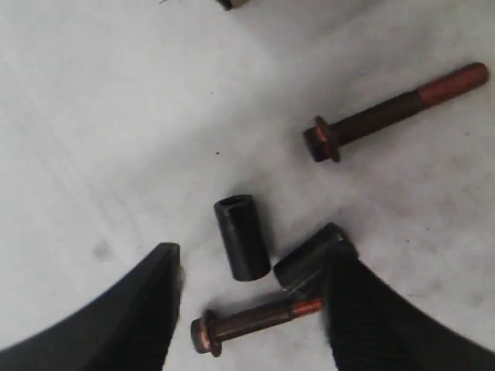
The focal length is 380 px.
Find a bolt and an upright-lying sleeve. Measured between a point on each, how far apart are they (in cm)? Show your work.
Bolt: pixel (251, 320), depth ≈ 17.6 cm
Upright-lying sleeve: pixel (241, 237), depth ≈ 16.1 cm
Offset in the image plane ≈ 4.1 cm
Depth offset = 17.6 - 16.1 = 1.5 cm
Distance = sqrt(offset in the image plane^2 + depth offset^2) = sqrt(4.1^2 + 1.5^2) = 4.4 cm
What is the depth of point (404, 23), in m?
0.155
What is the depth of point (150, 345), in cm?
8.8
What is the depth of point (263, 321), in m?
0.175
